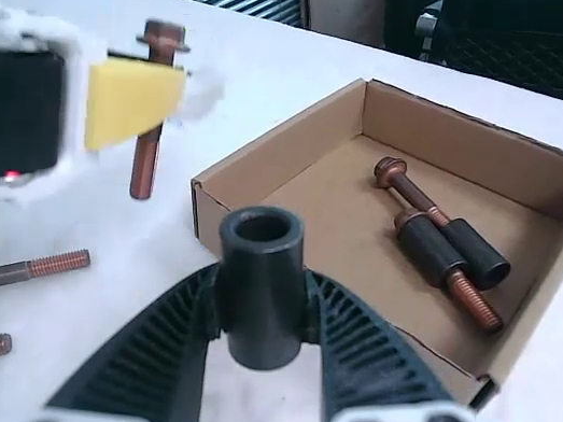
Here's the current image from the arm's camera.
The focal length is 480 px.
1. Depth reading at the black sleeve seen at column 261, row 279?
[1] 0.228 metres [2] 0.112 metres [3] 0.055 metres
[2]
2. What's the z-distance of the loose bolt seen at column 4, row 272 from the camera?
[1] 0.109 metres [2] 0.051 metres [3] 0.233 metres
[3]
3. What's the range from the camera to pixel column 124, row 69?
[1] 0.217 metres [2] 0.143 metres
[2]
